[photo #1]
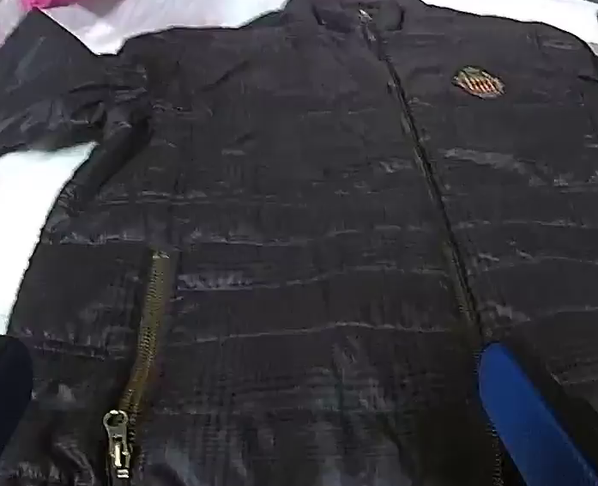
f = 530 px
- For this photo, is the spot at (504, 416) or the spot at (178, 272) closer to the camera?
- Of the spot at (504, 416) and the spot at (178, 272), the one in front from the camera's view is the spot at (504, 416).
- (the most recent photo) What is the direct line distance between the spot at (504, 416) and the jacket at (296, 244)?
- The jacket at (296, 244) lies at a distance from the spot at (504, 416) of about 8.5 in.
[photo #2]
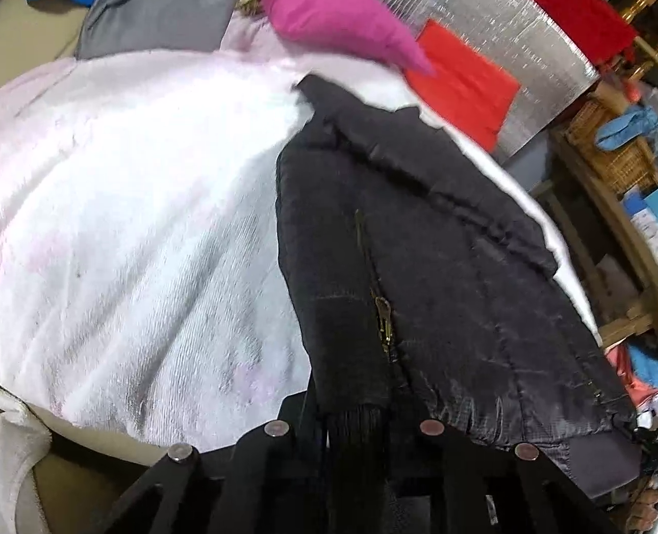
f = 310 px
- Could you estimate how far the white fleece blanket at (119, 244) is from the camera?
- The camera is separated from the white fleece blanket at (119, 244) by 7.2 in.
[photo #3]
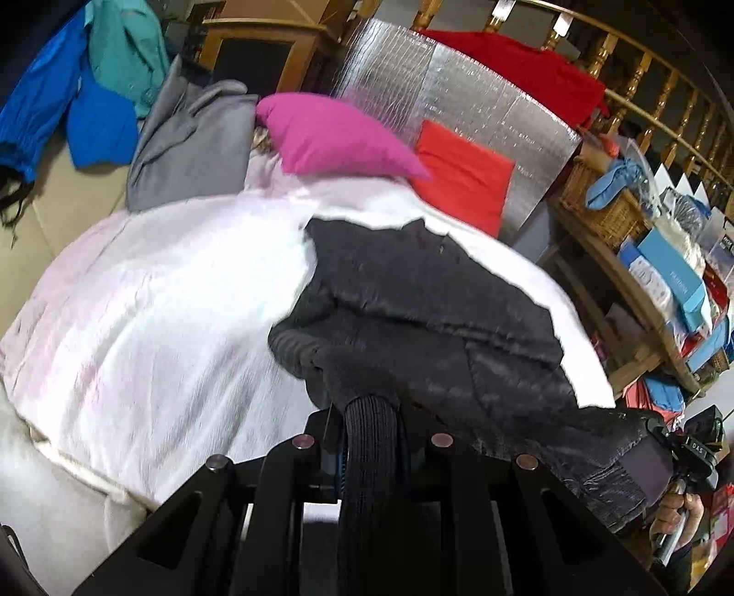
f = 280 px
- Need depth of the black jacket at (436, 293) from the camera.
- The camera sees the black jacket at (436, 293) at a depth of 15.9 in.
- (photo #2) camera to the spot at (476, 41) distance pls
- The camera is separated from the spot at (476, 41) by 30.7 in.
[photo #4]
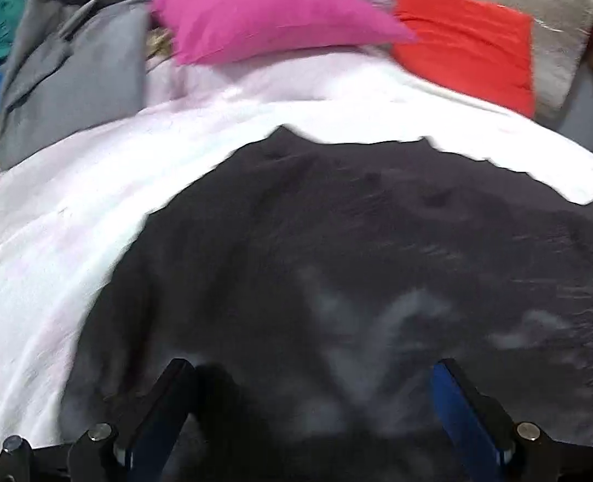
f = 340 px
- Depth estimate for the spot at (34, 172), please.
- The range from the camera to the spot at (34, 172) is 13.1 in.
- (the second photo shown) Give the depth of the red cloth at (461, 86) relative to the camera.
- In camera coordinates, the red cloth at (461, 86) has a depth of 31.4 in.
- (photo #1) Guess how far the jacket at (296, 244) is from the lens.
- Along the camera's viewing axis, the jacket at (296, 244) is 12.1 in out.
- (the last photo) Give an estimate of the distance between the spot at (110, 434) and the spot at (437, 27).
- Going straight from the spot at (110, 434) to the spot at (437, 27) covers 36.7 in.
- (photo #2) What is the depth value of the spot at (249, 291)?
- The camera depth at the spot at (249, 291) is 8.4 in.
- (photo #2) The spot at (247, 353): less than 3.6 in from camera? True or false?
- False.
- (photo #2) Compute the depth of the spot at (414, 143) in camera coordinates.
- The spot at (414, 143) lies at roughly 14.6 in from the camera.
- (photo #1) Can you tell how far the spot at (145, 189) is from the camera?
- Seen from the camera, the spot at (145, 189) lies at a depth of 13.1 in.
